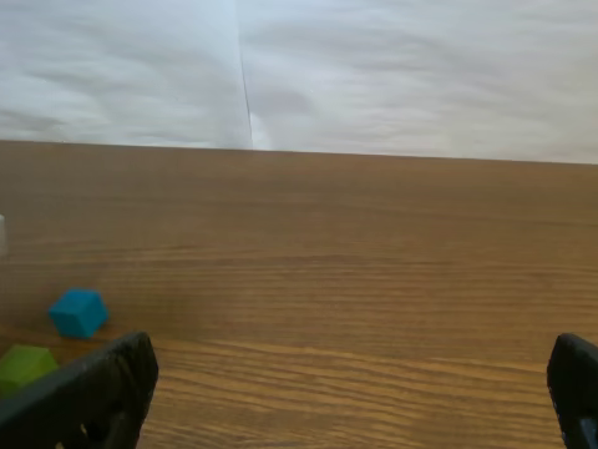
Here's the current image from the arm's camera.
Left or right: where is the blue cube at column 77, row 313 relative to the jaws? The blue cube at column 77, row 313? left.
Report the distance the blue cube at column 77, row 313 lies ahead of the fingertips along the gripper's heading. 16.9 cm from the fingertips.
